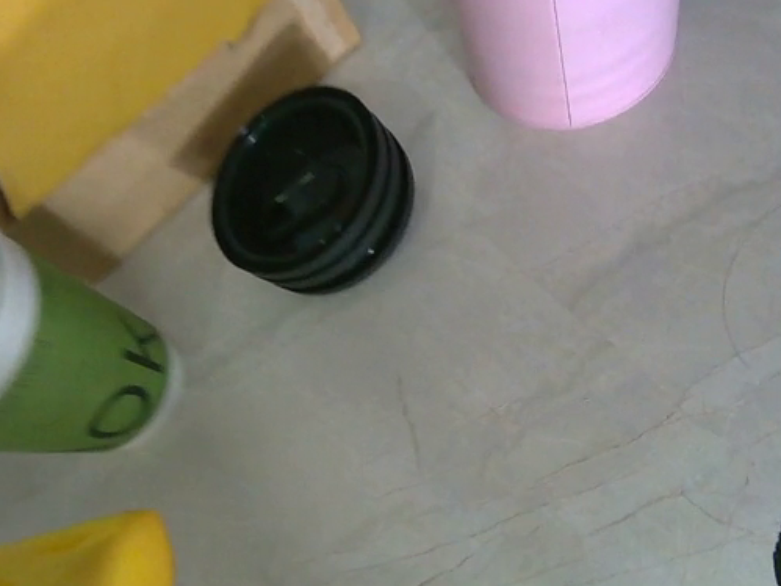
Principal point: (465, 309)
What is the 3D position of the black lid relative to the camera, given as x, y, z in cm with axes x right, y up, z backward? -> (-7.1, 5.5, -28.4)
Relative to the camera, what is the 3D location of the pink tumbler? Give three values in cm along the axes x right, y up, z backward. -> (3.6, 11.0, -23.1)
